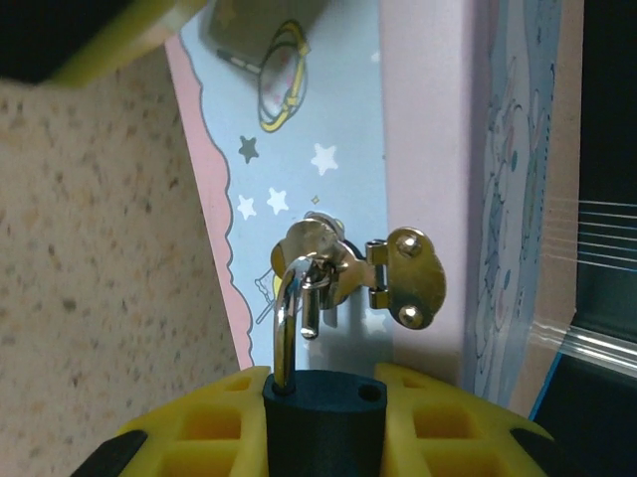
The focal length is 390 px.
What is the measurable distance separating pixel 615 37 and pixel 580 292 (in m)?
0.386

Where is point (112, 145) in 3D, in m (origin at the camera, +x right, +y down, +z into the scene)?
(-0.061, -0.029, 0.114)

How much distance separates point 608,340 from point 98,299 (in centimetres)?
76.0

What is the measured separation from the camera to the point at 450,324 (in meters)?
0.077

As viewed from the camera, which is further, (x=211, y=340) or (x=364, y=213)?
(x=211, y=340)

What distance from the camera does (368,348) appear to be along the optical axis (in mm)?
89

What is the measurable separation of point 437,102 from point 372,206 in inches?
0.90

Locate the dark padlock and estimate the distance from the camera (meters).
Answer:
[323,422], 0.066 meters

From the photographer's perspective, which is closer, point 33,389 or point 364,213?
point 364,213

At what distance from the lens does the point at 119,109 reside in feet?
0.374

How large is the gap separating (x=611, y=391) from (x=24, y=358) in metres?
0.765

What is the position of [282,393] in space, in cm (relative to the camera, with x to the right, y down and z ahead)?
(-0.7, 2.8, 7.3)

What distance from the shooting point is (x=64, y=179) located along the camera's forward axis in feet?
0.352

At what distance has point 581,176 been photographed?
20.17 inches

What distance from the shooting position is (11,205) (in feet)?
0.328

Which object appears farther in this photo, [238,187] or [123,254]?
[123,254]

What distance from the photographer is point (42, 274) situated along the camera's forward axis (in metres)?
0.108

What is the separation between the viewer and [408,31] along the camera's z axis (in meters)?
0.061
